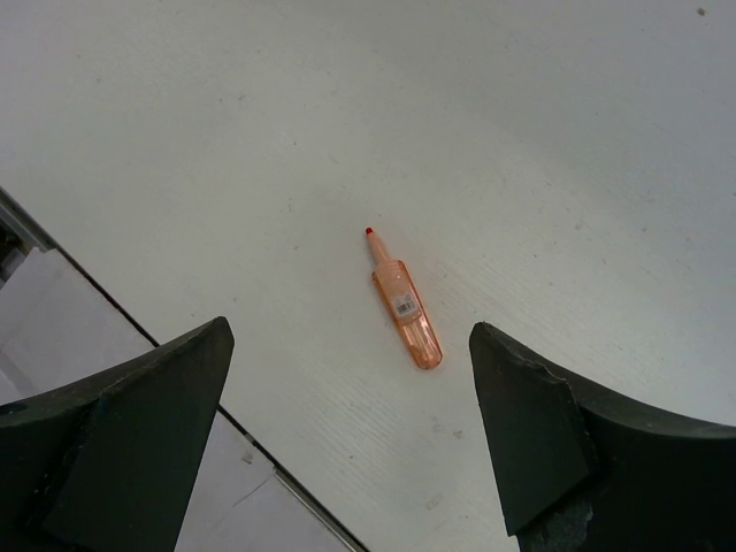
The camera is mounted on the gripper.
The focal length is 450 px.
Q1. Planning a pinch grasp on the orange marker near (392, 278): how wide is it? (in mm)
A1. Approximately 25 mm

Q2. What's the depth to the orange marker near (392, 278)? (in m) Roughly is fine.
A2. Approximately 0.34 m

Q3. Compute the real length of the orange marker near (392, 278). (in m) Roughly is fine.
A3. Approximately 0.12 m

